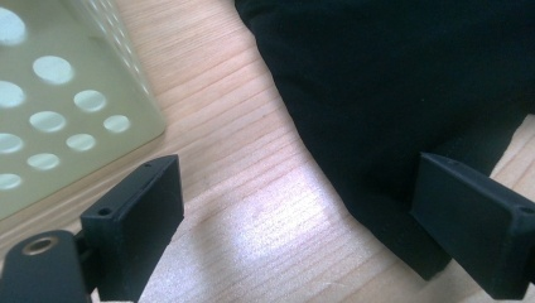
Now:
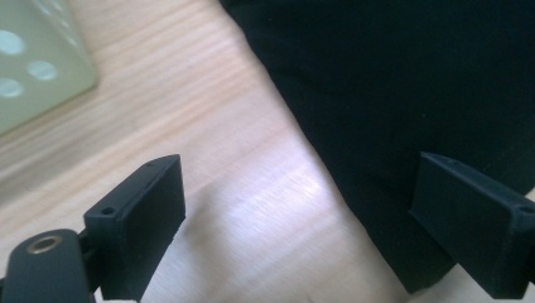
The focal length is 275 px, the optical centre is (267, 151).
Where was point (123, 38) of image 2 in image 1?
[189, 80]
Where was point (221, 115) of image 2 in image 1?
[300, 176]
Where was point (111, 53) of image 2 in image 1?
[178, 97]
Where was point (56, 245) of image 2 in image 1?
on the gripper
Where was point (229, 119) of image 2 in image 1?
[309, 181]
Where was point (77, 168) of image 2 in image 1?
hidden
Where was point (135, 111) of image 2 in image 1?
[206, 165]
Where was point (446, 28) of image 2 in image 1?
out of view
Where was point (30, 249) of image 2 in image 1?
on the gripper
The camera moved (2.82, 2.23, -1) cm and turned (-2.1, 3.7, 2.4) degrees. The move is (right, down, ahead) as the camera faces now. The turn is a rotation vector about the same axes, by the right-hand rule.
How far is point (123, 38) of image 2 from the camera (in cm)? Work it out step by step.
Same point in image 1: (189, 80)
Lens distortion: small
Without the rotation = (189, 80) rotated by (2.1, -3.7, -2.4) degrees = (165, 71)
Disparity in x = 165 − 123 = 42 px
Pixels from centre = 165 − 267 = -102 px
Depth = (focal length × move right − pixels from centre × move ahead) ÷ disparity = (275 × 2.82 − (-102) × (-1)) ÷ 42 = (775.5 − 102) ÷ 42 = 673.5 ÷ 42 = 16.0 cm
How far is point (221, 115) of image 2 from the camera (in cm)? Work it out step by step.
Same point in image 1: (300, 176)
Lens distortion: small
Without the rotation = (300, 176) rotated by (2.1, -3.7, -2.4) degrees = (283, 165)
Disparity in x = 283 − 221 = 62 px
Pixels from centre = 283 − 267 = 16 px
Depth = (focal length × move right − pixels from centre × move ahead) ÷ disparity = (275 × 2.82 − 16 × (-1)) ÷ 62 = (775.5 − (-16)) ÷ 62 = 791.5 ÷ 62 = 12.8 cm
